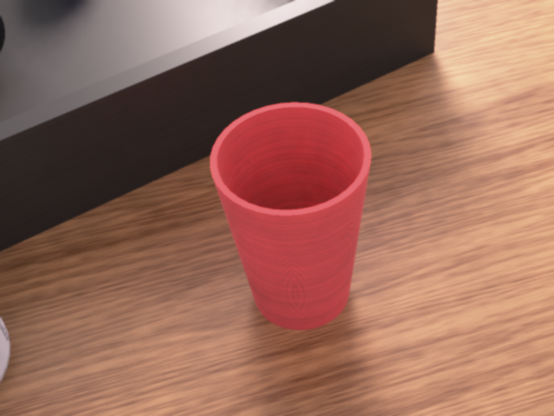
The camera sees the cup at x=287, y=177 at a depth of 461 mm.
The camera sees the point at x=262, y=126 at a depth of 437 mm.
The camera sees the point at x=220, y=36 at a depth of 518 mm.
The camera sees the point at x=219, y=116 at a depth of 544 mm.
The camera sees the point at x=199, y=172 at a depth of 551 mm.
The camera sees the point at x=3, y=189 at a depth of 492 mm.
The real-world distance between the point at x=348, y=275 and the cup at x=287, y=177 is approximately 59 mm.
